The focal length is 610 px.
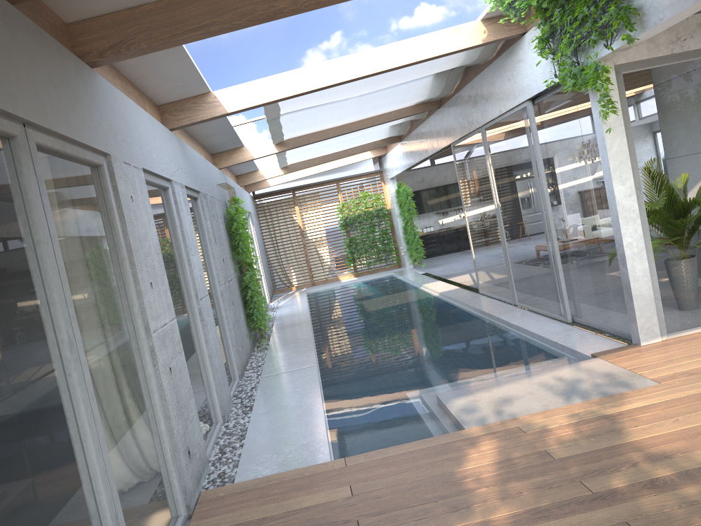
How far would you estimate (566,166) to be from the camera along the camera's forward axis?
684 cm

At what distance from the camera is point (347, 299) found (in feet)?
47.9

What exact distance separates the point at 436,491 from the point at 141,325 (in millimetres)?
2163

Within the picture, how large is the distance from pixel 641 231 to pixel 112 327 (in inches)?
188

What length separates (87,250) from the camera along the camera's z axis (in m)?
3.42

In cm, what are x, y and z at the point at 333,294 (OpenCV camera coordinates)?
(-46, 83, 1635)

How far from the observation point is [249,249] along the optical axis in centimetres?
1064

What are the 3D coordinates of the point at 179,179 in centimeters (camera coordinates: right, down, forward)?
(-180, -88, 645)

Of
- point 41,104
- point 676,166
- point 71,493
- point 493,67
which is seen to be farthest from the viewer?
point 493,67

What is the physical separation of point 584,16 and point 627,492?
409 cm

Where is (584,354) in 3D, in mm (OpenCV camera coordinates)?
(2322, 904, 6079)

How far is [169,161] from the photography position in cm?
607

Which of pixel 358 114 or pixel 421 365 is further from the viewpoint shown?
pixel 358 114

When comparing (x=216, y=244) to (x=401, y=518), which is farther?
(x=216, y=244)

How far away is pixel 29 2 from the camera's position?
3401mm

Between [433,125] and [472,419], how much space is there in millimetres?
7999

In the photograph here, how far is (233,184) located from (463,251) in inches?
384

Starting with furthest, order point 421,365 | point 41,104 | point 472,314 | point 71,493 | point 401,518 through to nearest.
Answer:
1. point 472,314
2. point 421,365
3. point 401,518
4. point 41,104
5. point 71,493

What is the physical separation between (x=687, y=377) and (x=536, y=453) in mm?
1664

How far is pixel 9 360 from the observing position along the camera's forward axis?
2.32m

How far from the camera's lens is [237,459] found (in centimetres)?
509

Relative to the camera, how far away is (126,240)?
13.3 feet

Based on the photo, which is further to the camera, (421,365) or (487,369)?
(421,365)
